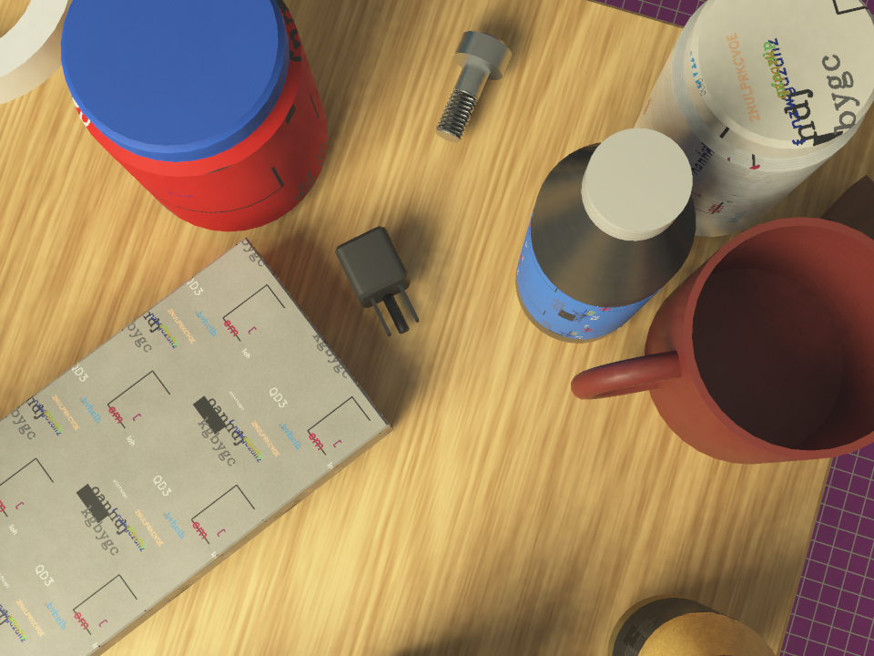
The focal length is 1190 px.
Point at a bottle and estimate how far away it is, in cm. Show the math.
Position in the image: (605, 235)
Edge pixels: (547, 176), (659, 289)
Apparent size = √((659 − 547)² + (289 − 176)²) = 159 px
Real size ≈ 5.1 cm
Distance from the camera = focal length × real size / apparent size = 1190 × 5.1 / 159 = 38.2 cm
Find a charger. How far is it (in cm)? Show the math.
Position in the image: (377, 274)
Edge pixels: (358, 236), (405, 331)
Apparent size = √((405 − 358)² + (331 − 236)²) = 106 px
Real size ≈ 4.5 cm
Distance from the camera = focal length × real size / apparent size = 1190 × 4.5 / 106 = 50.5 cm
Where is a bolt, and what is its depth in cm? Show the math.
Position in the image: (472, 79)
Edge pixels: (446, 140), (491, 35)
Apparent size = √((491 − 446)² + (140 − 35)²) = 114 px
Real size ≈ 4.7 cm
Distance from the camera = focal length × real size / apparent size = 1190 × 4.7 / 114 = 49.1 cm
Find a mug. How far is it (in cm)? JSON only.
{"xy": [763, 347], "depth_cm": 49.4}
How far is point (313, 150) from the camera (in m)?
0.476
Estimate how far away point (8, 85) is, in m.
0.503
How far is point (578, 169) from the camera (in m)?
0.367
